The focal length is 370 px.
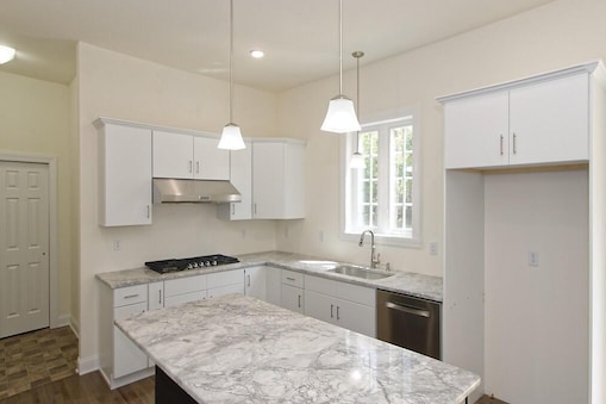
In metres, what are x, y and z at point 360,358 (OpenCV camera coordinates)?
(0.26, 0.70, 1.64)

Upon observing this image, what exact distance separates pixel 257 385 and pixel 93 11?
10.2 feet

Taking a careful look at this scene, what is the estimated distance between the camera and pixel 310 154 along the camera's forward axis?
4683 mm

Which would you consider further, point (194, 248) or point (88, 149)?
point (194, 248)

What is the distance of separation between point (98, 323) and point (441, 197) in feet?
11.5

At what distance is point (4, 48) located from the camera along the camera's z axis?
11.9ft

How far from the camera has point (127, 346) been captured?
335 centimetres

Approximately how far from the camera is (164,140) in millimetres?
3866

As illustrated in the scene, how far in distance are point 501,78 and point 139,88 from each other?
356cm

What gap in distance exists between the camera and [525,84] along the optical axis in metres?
2.22

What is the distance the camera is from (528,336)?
9.07 ft

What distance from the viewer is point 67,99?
5.04 meters

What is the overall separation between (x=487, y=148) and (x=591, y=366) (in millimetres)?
1429

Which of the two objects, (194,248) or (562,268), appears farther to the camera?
(194,248)

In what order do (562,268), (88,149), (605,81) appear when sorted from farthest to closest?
(88,149) > (562,268) > (605,81)

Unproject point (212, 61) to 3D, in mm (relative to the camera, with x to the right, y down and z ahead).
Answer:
(-961, -1513, 4044)

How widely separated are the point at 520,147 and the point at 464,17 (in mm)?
1287

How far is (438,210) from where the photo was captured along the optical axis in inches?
129

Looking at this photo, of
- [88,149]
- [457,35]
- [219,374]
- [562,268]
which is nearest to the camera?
[219,374]

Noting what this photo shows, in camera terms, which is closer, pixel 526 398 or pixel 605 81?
pixel 605 81

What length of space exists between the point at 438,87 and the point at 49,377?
4509 mm

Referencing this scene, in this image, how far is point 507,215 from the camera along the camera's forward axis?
2855mm

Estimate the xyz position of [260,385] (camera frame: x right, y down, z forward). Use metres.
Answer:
(-0.16, 0.69, 1.41)
